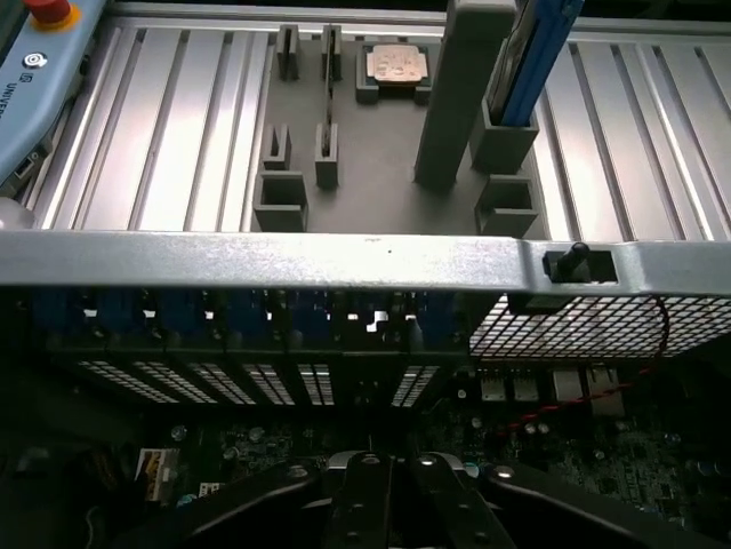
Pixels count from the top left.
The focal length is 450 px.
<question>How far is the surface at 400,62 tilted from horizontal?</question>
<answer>approx. 1 deg</answer>
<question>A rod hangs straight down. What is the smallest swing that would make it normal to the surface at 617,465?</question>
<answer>approx. 1 deg</answer>
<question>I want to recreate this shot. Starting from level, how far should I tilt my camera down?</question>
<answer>approx. 63 deg</answer>
